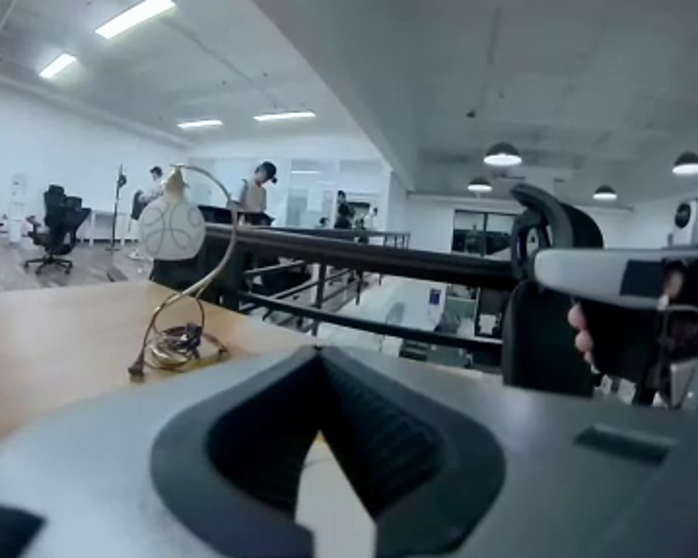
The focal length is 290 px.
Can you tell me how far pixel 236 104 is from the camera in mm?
4826

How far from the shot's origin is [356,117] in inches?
104.71

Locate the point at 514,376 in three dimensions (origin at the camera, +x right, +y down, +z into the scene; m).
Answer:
(0.173, 0.109, 0.299)

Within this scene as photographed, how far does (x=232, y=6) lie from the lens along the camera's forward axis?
2.257 metres

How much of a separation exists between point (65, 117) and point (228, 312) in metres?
5.466

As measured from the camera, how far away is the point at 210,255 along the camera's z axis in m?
1.053

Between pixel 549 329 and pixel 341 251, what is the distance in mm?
627

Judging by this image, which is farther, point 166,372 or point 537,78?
point 537,78

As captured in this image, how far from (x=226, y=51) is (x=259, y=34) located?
723 millimetres

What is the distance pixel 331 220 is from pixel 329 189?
1.967 ft

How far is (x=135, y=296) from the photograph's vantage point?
33.12 inches

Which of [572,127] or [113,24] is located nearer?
[113,24]

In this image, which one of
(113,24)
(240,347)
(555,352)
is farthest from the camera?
(113,24)

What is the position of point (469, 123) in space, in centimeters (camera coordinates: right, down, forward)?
(241.4, -288.8, 494.1)

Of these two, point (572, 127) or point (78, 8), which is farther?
point (572, 127)

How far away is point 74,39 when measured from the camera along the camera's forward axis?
2.266m

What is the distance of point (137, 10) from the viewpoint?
1473 millimetres

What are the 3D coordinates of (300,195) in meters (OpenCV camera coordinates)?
(-0.914, -1.559, 5.293)

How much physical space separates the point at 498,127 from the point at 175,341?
6288 millimetres

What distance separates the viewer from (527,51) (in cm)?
278.7

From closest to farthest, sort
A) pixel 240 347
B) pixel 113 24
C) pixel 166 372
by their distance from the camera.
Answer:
pixel 166 372, pixel 240 347, pixel 113 24

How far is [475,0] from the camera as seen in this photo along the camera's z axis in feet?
6.927

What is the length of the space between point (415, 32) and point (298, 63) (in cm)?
182.6
